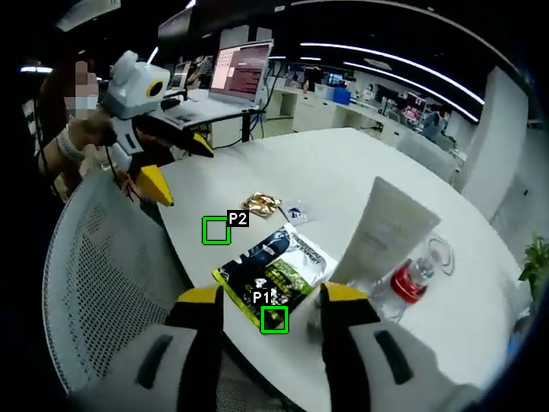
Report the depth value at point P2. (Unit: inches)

11.8

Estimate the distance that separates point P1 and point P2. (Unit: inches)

6.9

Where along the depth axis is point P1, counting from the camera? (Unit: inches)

7.6

